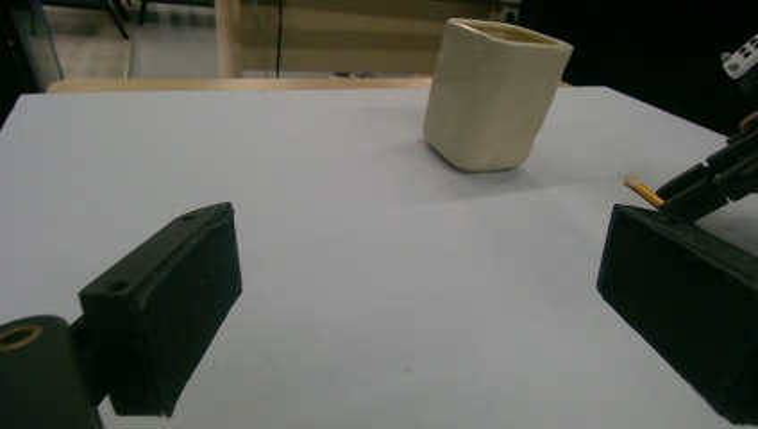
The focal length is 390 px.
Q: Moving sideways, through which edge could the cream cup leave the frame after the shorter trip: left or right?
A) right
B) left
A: A) right
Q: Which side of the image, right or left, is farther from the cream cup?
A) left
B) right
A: A) left
